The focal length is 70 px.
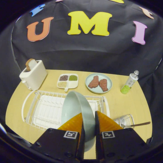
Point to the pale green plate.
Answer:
(77,108)

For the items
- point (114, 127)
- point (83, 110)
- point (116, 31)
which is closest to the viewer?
point (114, 127)

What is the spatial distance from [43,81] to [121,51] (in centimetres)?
77.3

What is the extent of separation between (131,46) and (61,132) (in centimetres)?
80.4

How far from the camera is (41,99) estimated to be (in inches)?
16.59

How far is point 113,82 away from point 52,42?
2.291 ft

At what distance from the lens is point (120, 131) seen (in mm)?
55

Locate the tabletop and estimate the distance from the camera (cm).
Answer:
(125, 101), 41.4 cm

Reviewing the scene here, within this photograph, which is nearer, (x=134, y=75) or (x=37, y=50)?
(x=134, y=75)

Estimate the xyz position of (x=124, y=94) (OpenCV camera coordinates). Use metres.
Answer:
(0.319, 0.114, 0.461)

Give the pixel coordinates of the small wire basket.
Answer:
(125, 120)

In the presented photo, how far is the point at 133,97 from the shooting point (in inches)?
17.29

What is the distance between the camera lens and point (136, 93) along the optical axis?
18.28 inches

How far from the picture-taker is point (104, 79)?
22.14 inches

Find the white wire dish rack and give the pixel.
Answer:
[43, 110]

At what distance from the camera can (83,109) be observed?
0.115 m

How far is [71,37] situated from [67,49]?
14.0 cm

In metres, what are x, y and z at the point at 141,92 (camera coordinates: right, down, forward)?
(0.530, 0.106, 0.476)

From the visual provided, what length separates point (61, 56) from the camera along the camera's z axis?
67.6 centimetres

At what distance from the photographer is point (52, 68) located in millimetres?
797

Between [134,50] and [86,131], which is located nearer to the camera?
[86,131]
